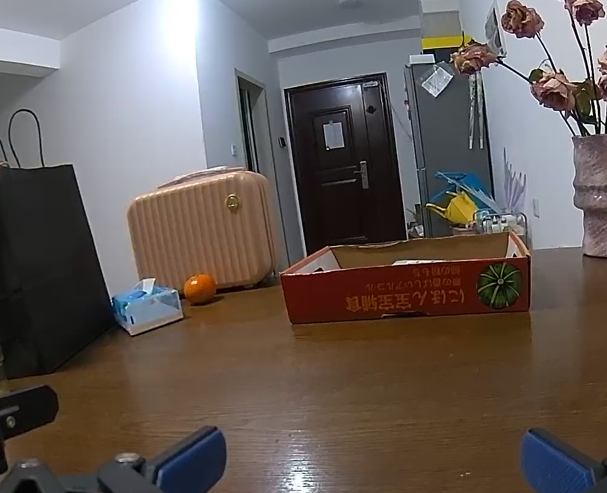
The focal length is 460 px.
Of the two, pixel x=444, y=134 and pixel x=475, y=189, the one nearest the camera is pixel x=475, y=189.
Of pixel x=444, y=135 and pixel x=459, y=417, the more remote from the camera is pixel x=444, y=135.
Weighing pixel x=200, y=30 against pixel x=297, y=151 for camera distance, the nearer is pixel x=200, y=30.
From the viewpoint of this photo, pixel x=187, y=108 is 3.2 meters away.
